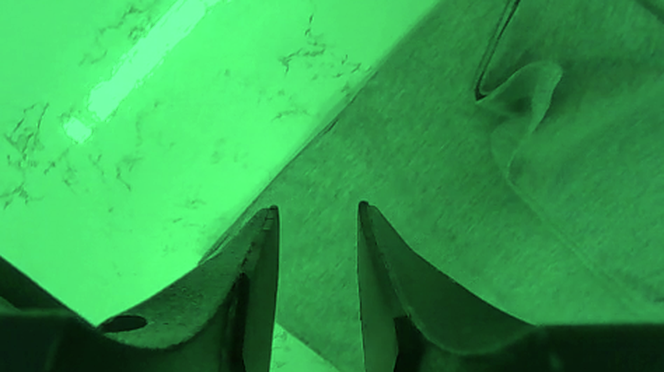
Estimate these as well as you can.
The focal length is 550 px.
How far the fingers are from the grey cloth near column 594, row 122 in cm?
approx 19.4 centimeters
